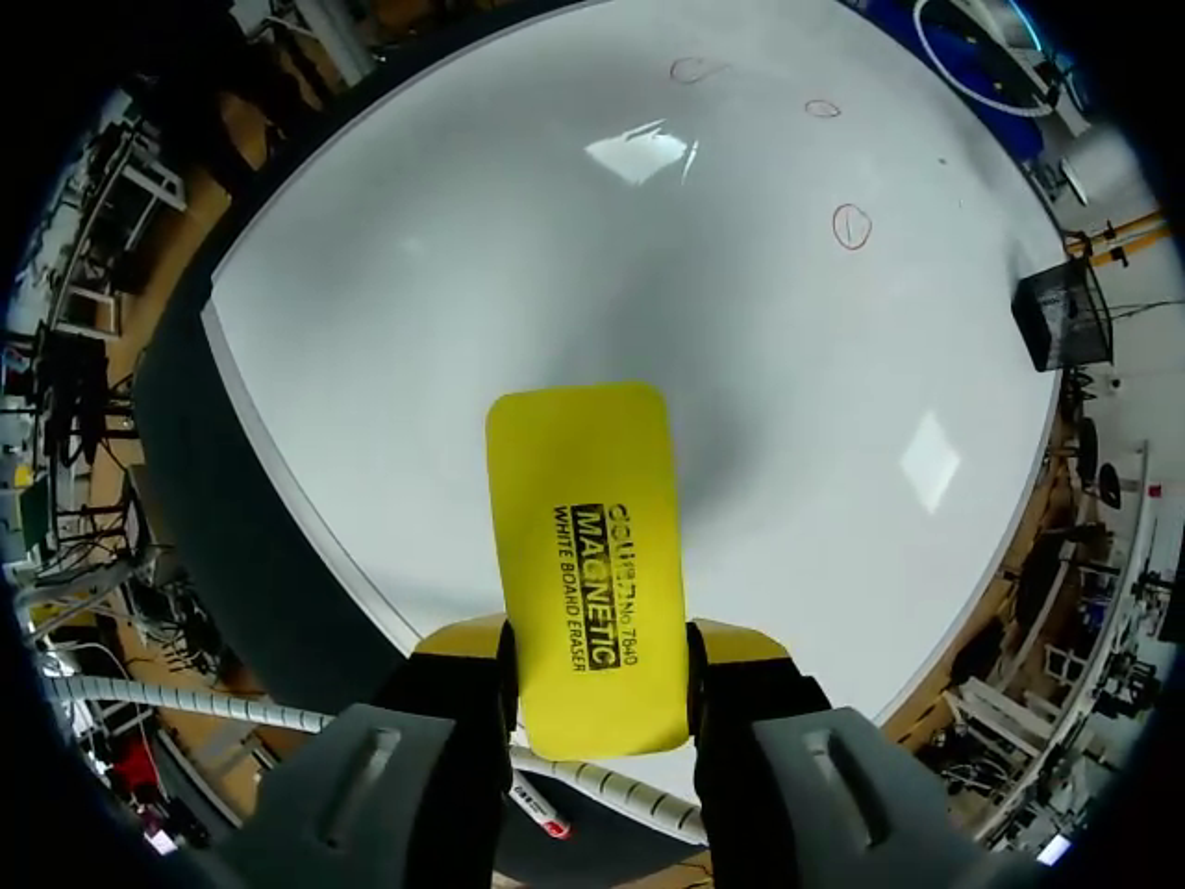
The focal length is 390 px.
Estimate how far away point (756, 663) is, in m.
0.075
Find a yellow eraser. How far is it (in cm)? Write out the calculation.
Pixel: (582, 454)
Endpoints: (502, 580), (679, 563)
Span in pixels = sqrt((679 - 502)^2 + (580 - 563)^2) = 178 px
Physical span: about 4.5 cm
Depth = focal length * physical span / span in pixels = 390 * 4.5 / 178 = 9.9 cm
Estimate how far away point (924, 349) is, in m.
0.173
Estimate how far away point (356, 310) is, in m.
0.167
